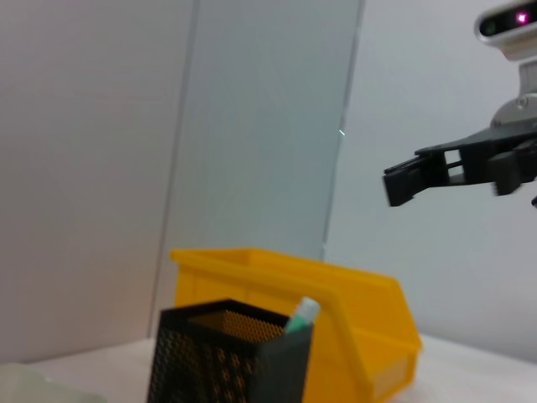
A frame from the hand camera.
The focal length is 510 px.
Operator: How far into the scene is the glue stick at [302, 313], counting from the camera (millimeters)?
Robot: 323 mm
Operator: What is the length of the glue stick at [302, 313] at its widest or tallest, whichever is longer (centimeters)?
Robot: 2.2 cm
